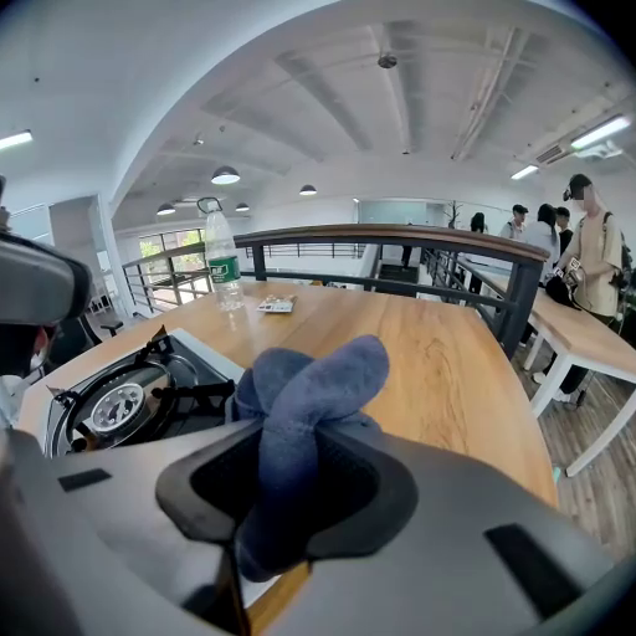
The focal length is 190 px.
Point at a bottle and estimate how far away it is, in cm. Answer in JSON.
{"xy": [220, 246], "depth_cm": 48.5}
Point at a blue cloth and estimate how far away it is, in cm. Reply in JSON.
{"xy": [297, 394], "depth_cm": 9.3}
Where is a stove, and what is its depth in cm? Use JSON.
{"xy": [159, 383], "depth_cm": 17.1}
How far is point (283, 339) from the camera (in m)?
0.393
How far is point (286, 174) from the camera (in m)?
4.869
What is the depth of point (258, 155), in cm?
370.7
